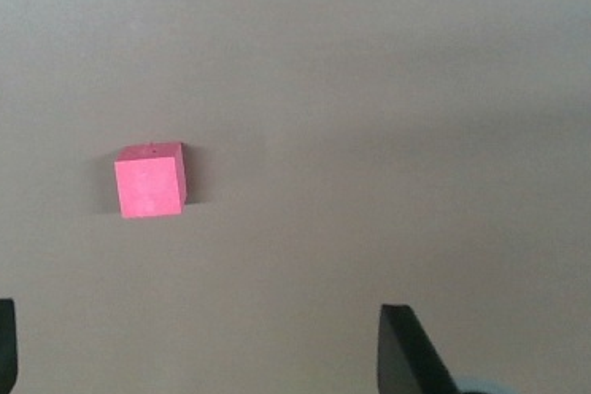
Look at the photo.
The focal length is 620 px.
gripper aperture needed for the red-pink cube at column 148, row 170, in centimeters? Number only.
6.6
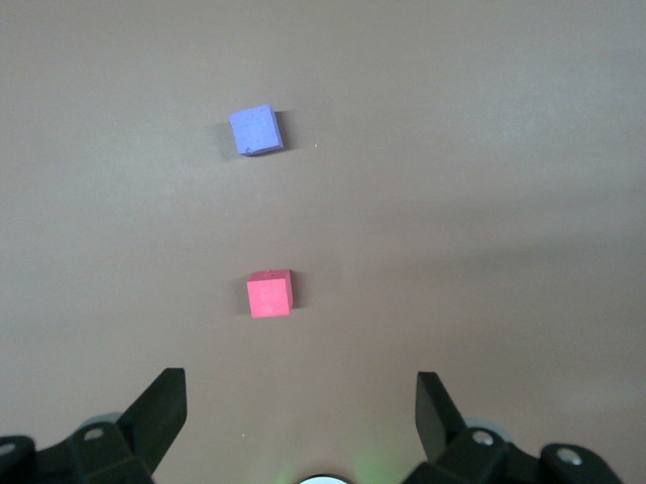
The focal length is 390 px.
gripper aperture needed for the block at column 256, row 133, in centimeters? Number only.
6.4
